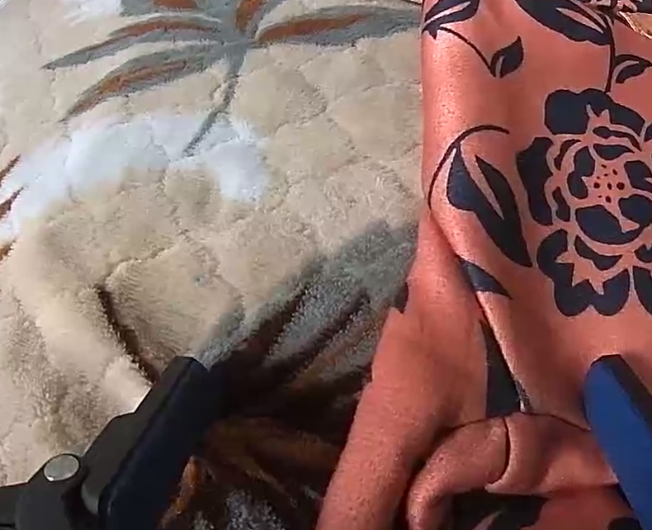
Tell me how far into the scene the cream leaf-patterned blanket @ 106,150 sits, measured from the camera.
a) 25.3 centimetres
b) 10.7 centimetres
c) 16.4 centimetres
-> c
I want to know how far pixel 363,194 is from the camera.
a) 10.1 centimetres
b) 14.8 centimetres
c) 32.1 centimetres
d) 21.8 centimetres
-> b
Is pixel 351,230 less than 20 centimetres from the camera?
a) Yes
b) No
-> a
